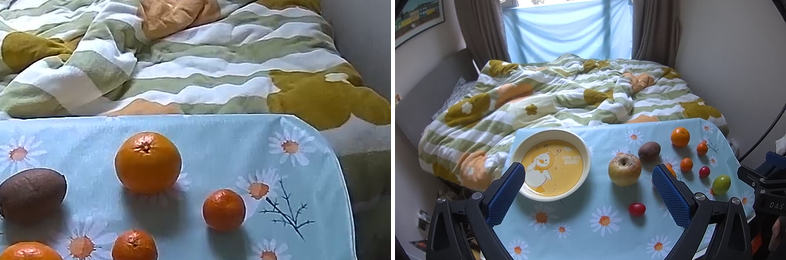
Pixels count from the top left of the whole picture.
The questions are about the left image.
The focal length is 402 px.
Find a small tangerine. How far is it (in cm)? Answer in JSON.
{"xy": [223, 210], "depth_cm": 33.3}
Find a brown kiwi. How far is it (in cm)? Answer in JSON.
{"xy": [31, 195], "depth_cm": 33.5}
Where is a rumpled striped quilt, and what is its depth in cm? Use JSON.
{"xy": [40, 43], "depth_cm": 77.6}
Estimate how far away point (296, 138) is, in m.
0.421
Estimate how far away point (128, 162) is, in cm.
35.0
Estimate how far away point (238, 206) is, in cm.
33.4
